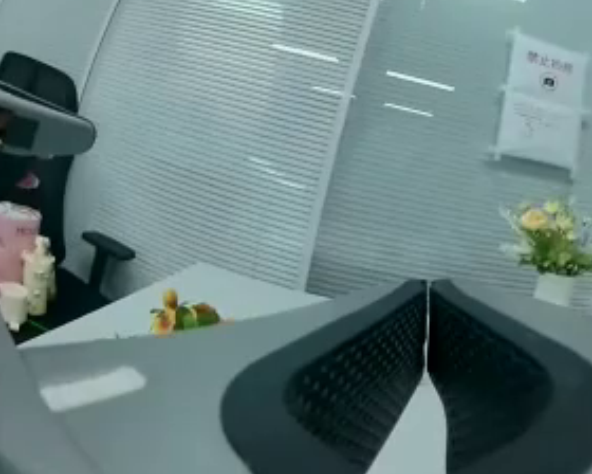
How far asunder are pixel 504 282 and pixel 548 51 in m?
0.829

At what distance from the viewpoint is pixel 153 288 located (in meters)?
0.738

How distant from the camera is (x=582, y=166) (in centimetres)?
76.5

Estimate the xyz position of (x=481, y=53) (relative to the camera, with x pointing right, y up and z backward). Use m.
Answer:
(0.570, 0.582, -0.796)

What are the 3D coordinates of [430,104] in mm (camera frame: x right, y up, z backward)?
(401, 404, -881)

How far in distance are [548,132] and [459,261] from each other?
0.531m

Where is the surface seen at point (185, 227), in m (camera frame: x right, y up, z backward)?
(-0.377, 0.022, -1.181)

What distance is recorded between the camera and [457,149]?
882 millimetres

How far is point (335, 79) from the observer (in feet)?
3.129

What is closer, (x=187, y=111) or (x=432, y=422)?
(x=432, y=422)

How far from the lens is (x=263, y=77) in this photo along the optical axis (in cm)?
102.0

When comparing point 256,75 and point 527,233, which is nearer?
point 527,233

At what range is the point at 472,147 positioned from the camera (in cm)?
86.7

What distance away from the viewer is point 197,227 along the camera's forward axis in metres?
1.167

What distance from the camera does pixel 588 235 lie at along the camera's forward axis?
0.361 m

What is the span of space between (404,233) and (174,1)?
1.208 meters

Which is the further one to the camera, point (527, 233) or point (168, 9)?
point (168, 9)

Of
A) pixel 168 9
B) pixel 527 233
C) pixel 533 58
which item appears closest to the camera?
pixel 527 233

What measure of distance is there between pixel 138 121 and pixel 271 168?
55.4cm

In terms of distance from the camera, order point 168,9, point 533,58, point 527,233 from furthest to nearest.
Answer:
point 168,9 > point 533,58 > point 527,233

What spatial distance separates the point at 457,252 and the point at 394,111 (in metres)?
0.501

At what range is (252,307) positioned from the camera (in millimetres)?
756

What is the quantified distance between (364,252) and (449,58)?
2.281ft
